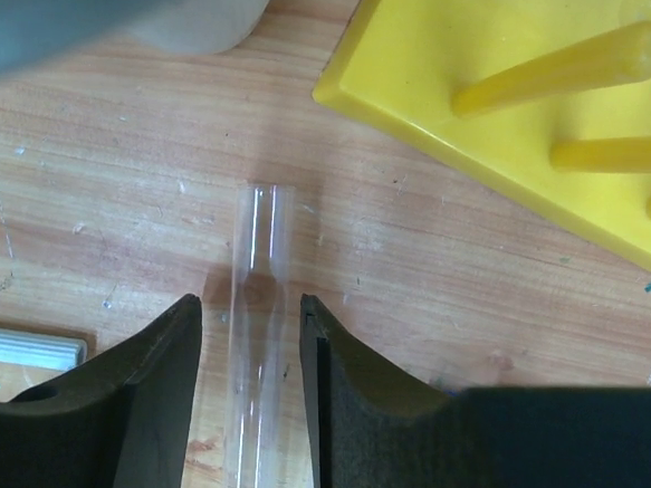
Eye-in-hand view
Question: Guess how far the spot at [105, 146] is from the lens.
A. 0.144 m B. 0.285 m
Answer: A

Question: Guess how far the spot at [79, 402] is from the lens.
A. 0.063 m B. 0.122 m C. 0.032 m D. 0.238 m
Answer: A

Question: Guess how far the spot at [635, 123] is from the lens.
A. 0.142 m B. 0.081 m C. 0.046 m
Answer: A

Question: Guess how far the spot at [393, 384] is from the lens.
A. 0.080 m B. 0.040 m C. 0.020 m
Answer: A

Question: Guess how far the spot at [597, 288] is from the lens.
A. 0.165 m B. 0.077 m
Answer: A

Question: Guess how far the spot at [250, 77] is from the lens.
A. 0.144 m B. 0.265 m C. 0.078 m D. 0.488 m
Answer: A

